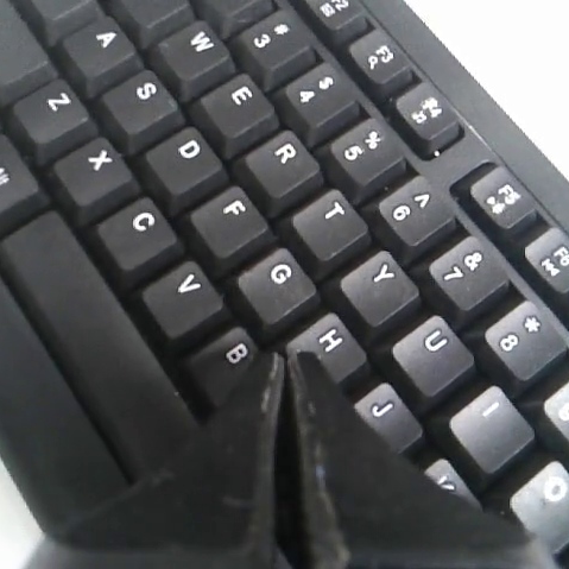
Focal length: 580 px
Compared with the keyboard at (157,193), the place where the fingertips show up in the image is lower.
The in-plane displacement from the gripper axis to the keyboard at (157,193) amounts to 3 centimeters to the left and 4 centimeters up.
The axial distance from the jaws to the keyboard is 4 centimeters.
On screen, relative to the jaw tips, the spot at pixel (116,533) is lower.
